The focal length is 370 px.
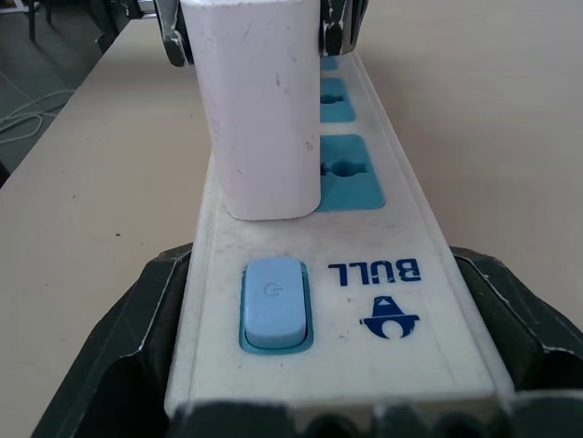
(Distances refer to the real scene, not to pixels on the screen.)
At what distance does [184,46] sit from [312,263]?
0.163 feet

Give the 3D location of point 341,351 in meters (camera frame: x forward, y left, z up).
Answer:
(0.064, -0.009, -0.023)

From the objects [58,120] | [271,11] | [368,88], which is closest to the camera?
[271,11]

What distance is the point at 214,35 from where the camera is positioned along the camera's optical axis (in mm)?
63

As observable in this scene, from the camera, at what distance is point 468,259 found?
0.271ft

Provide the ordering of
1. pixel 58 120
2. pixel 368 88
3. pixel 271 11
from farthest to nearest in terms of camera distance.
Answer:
pixel 58 120 > pixel 368 88 > pixel 271 11

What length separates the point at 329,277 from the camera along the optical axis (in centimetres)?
7.5

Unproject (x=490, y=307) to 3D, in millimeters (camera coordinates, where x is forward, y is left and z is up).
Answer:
(71, -38, -17)

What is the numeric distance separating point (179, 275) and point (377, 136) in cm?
6.9

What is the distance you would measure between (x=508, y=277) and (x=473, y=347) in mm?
20

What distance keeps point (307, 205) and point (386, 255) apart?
2.1 cm

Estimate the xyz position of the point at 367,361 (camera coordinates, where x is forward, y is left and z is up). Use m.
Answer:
(0.062, -0.013, -0.024)

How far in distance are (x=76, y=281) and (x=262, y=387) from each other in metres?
0.098

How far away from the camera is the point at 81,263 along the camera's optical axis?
133 mm

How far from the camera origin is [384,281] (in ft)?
0.240

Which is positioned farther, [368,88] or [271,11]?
[368,88]

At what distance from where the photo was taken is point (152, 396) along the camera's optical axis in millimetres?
63

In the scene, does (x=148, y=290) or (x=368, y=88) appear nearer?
(x=148, y=290)

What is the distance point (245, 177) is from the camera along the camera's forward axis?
0.079 m

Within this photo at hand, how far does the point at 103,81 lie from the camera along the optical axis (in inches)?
9.88

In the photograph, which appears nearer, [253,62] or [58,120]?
[253,62]

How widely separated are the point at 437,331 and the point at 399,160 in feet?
0.168

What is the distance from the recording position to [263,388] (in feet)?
0.197
